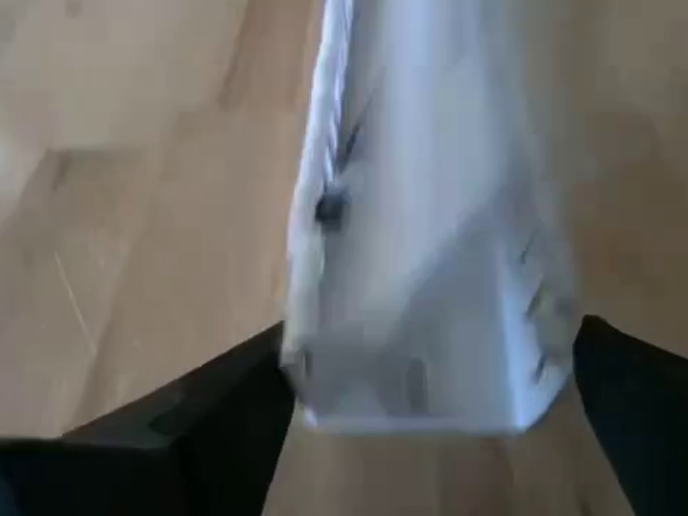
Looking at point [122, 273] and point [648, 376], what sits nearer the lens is point [648, 376].
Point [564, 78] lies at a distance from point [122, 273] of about 180 mm.
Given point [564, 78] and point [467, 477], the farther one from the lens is point [564, 78].
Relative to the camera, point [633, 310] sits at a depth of 126 mm.
